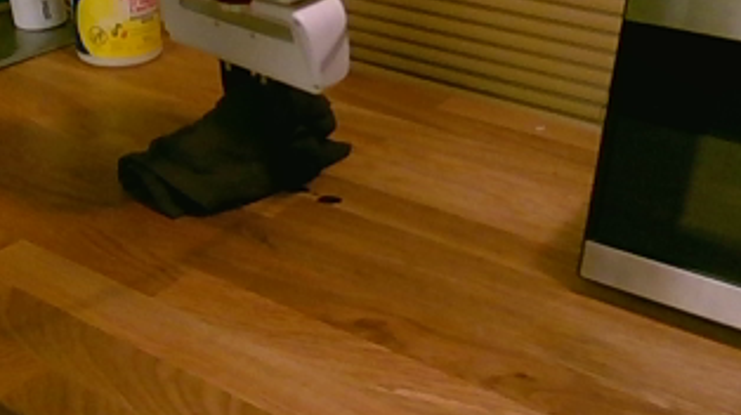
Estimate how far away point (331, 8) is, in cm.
72.4
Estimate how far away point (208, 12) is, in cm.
80.7
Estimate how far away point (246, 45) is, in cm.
78.5
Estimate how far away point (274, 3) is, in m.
0.722
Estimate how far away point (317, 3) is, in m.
0.720
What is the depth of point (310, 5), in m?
0.716
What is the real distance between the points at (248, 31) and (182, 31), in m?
0.094
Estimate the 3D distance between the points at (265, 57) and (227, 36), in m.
0.047
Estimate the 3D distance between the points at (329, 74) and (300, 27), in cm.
4.5
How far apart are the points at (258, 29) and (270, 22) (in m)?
0.018
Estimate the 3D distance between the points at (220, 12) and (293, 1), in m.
0.114
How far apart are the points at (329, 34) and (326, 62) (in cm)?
2.2
